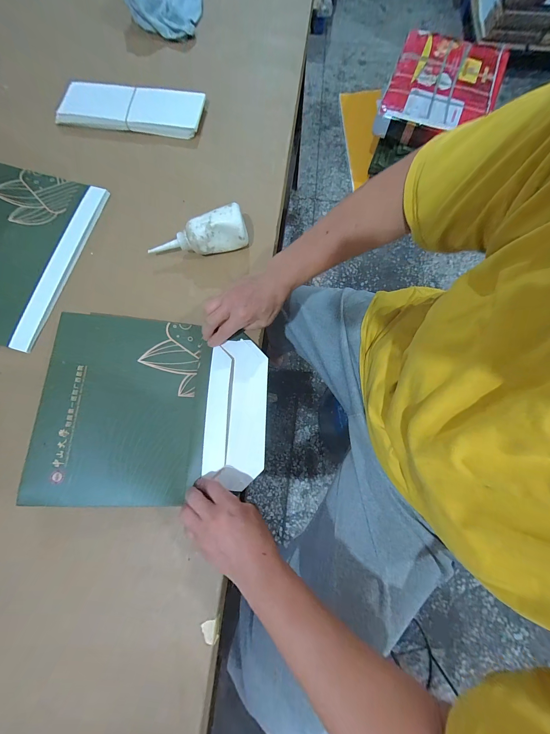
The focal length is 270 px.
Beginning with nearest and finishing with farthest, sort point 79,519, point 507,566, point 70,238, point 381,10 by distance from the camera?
point 507,566
point 79,519
point 70,238
point 381,10

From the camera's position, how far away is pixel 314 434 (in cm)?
106.2

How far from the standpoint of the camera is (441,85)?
109.2cm

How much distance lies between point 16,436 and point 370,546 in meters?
0.545

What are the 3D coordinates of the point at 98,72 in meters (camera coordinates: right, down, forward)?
(-0.399, -0.664, 0.614)

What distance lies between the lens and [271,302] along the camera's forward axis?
387mm

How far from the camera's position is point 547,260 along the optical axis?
0.537 ft

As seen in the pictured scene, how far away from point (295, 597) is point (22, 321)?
0.559 meters

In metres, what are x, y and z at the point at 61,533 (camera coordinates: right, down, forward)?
(-0.301, 0.234, 0.384)

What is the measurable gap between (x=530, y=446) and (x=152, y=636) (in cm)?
47.1

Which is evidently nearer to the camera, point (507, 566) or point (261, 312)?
point (507, 566)

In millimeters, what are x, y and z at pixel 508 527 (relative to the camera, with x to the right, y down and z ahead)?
(152, 104, 177)

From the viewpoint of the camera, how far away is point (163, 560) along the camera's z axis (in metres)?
0.369

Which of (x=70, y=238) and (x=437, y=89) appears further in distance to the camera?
(x=437, y=89)

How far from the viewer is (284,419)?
1.075 meters

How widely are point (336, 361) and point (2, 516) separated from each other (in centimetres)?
56.2

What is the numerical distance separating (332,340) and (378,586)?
37.0 cm

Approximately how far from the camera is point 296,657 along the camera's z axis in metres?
0.257

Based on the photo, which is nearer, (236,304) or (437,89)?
(236,304)

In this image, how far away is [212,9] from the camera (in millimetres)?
591

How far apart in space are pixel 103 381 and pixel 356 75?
2006mm

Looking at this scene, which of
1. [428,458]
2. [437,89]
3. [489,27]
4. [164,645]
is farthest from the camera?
[489,27]

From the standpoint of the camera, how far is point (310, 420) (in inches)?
42.26
